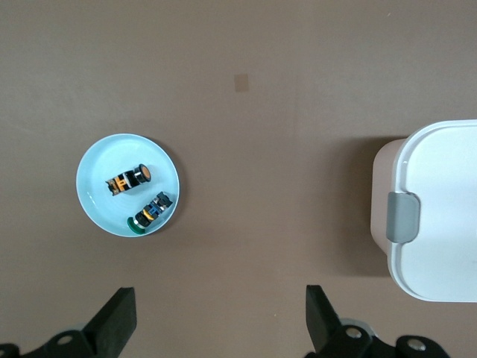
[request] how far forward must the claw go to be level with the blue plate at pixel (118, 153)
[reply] 36.4 cm
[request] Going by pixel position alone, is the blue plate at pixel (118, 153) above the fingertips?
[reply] yes
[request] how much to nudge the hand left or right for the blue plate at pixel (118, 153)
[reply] 21.2 cm left
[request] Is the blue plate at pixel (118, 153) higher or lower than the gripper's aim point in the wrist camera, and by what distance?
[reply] 8.3 cm up
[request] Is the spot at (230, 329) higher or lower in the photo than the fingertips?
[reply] lower
